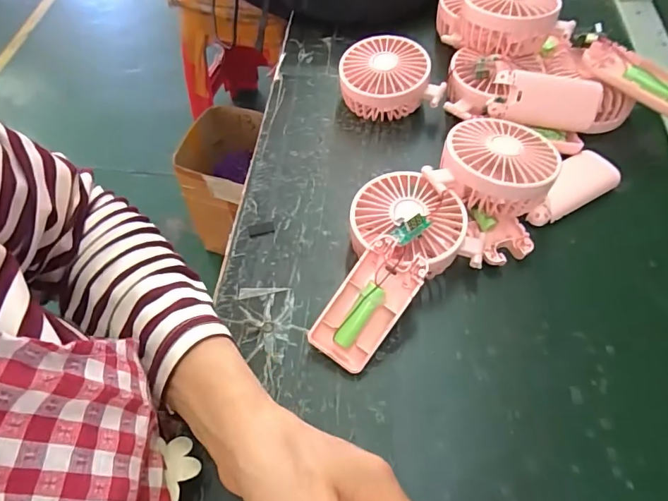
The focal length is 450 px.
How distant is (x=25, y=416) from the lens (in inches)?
6.47

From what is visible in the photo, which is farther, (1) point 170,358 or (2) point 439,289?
(2) point 439,289

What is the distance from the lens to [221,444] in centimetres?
22.1

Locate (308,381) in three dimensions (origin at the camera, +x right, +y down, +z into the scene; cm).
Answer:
(-1.8, 9.4, 32.6)

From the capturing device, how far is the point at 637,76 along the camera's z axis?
404 millimetres

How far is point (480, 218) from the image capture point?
382mm

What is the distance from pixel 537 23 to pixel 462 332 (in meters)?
0.29

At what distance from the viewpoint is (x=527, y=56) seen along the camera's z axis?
0.45 m

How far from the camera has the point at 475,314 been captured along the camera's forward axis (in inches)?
13.90

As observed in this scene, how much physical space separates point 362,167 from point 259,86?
123.9 cm

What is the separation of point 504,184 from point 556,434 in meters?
0.17

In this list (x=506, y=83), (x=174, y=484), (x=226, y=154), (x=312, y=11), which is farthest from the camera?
(x=226, y=154)

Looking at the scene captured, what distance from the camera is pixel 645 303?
355mm

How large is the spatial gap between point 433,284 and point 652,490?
0.19 meters

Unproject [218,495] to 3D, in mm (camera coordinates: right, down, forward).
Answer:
(-74, 156, 287)

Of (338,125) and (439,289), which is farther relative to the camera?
(338,125)

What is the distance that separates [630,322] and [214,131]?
0.96 metres

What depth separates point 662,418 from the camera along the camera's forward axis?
1.022 feet

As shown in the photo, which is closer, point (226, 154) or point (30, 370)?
point (30, 370)

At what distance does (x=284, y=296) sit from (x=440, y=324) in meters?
0.12

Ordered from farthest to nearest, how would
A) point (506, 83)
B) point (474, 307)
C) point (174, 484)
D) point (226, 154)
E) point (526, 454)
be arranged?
point (226, 154) → point (506, 83) → point (474, 307) → point (526, 454) → point (174, 484)

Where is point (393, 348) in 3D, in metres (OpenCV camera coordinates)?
(0.045, 0.073, 0.341)

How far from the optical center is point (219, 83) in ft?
4.72
